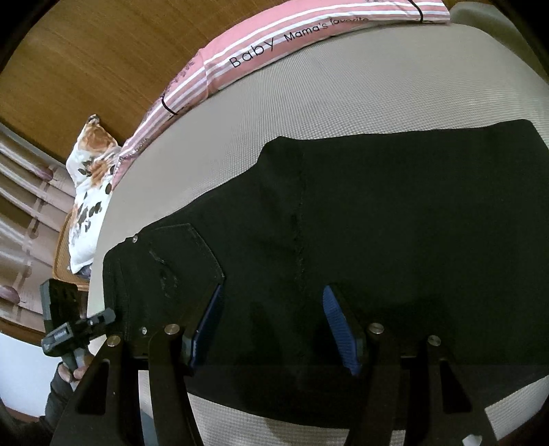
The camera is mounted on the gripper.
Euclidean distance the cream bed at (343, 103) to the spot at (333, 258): 17 cm
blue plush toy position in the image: blue plush toy not visible
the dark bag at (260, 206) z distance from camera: not in the image
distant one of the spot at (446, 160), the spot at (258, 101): the spot at (258, 101)
